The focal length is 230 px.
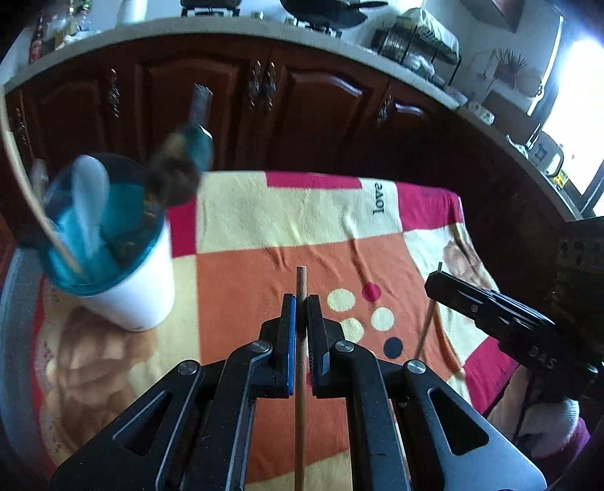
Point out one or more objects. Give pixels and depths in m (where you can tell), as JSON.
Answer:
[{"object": "thin wooden chopstick", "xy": [300, 378]}, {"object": "white utensil cup", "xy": [132, 295], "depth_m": 0.135}, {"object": "white spoon", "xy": [89, 189]}, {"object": "blanket", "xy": [340, 246], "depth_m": 0.343}]

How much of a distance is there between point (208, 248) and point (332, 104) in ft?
2.006

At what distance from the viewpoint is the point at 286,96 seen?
22.55 inches

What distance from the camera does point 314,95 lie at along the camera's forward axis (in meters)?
0.592

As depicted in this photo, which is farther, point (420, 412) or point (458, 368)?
point (458, 368)

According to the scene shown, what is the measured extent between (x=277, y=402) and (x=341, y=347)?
164 millimetres

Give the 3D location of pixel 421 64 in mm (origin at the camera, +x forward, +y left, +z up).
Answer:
(799, -636, 950)

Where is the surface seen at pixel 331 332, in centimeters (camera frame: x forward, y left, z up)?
(9.2, -1.4, -3.6)

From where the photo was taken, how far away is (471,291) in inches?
4.74

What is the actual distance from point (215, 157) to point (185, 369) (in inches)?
28.44

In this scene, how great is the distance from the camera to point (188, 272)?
253 millimetres

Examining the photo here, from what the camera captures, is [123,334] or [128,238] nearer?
[128,238]

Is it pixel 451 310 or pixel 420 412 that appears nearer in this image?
pixel 420 412

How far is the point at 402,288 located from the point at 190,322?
0.292m

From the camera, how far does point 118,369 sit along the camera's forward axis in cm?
15.7

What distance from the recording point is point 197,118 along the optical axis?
0.401 ft

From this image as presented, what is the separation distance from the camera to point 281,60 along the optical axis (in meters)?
0.477

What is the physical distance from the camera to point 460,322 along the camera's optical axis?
12.09 inches
